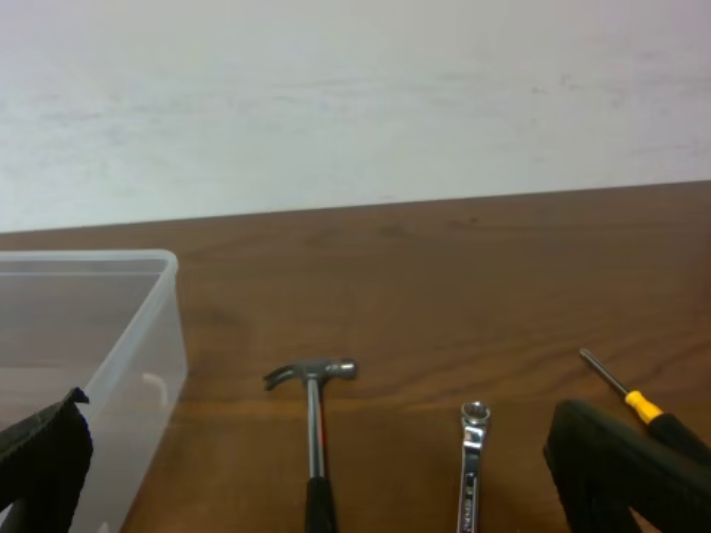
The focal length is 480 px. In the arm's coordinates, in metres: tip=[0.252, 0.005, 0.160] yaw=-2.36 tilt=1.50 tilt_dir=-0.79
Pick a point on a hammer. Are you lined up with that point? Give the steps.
Hammer: pixel (313, 370)
Where the gripper would land if lowered vertically: below the picture
Offset right in the picture: about -0.018 m
Offset up in the picture: about 0.213 m
Picture right, in the arm's axes = (cos(yaw), sin(yaw)) = (cos(-2.36), sin(-2.36)) = (-0.710, -0.704)
Picture up, in the arm's axes = (-sin(yaw), cos(yaw)) = (0.704, -0.710)
Move = offset right * picture right + offset up * picture up = -0.018 * (-0.710, -0.704) + 0.213 * (0.704, -0.710) = (0.163, -0.139) m
Goal = tip + move = (0.252, 0.005) + (0.163, -0.139) = (0.415, -0.134) m
Length of the move = sqrt(0.163^2 + (-0.139)^2) = 0.214 m
Lined up (within 0.02 m)? 0.214 >= 0.02, so no
